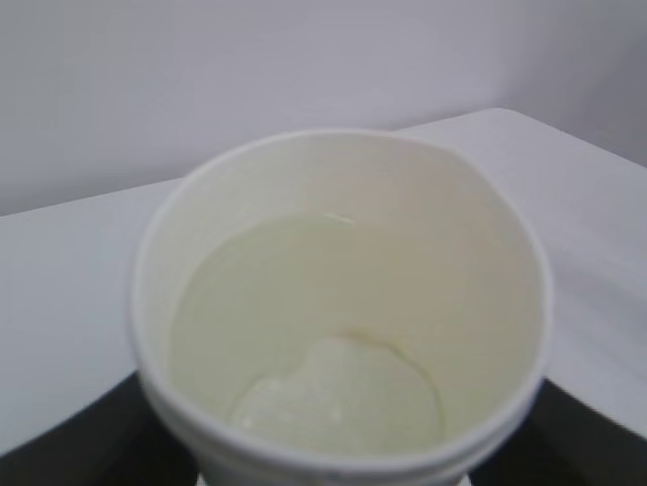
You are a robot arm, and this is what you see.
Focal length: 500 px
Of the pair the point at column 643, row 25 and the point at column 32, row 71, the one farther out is the point at column 643, row 25.
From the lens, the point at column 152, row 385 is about 0.087 metres away.
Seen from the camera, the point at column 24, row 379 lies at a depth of 0.243 metres.
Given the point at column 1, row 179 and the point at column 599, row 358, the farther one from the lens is the point at column 1, row 179.
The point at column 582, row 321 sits 0.326 metres from the camera.
